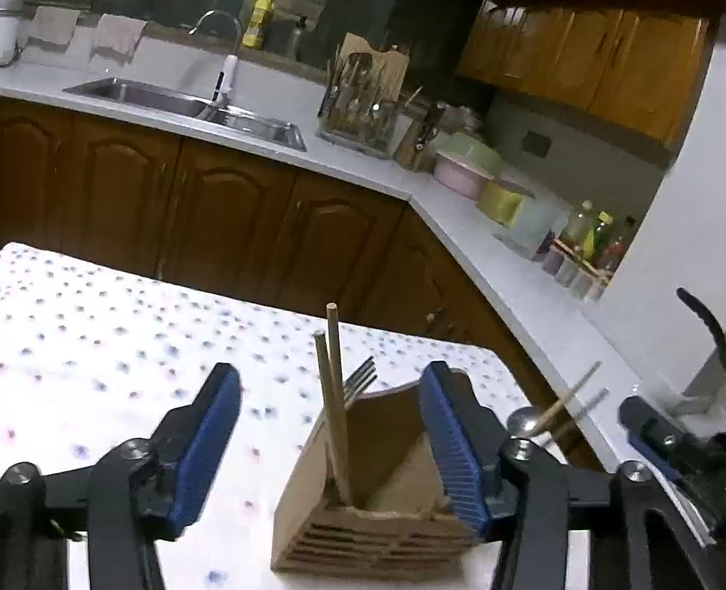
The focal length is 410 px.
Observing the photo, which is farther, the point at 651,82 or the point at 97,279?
the point at 651,82

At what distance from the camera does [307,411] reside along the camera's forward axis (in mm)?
428

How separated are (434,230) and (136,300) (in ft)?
2.67

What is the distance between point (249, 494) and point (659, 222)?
0.96m

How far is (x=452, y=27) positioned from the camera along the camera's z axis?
1.65 meters

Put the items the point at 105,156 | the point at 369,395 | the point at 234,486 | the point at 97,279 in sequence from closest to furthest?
the point at 369,395
the point at 234,486
the point at 97,279
the point at 105,156

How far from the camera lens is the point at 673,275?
28.31 inches

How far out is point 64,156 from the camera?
94.3 cm

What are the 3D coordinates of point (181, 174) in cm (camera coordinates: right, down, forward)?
(-52.1, -34.5, 108.0)

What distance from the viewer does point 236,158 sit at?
109.9 centimetres

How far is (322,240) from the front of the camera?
1.30 m

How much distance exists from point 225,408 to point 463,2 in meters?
2.13

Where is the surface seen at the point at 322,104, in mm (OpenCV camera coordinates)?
(-140, -698, 1407)

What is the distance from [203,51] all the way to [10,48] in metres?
0.82

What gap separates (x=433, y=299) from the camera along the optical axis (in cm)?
105.0

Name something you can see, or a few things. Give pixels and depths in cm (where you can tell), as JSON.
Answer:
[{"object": "sink", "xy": [186, 109]}, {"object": "fork", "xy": [358, 380]}, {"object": "bench", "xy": [45, 361], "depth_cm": 31.3}, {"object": "utensil holder", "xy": [371, 502]}]

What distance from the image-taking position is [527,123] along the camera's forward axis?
160.3 centimetres

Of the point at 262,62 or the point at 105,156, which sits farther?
the point at 262,62
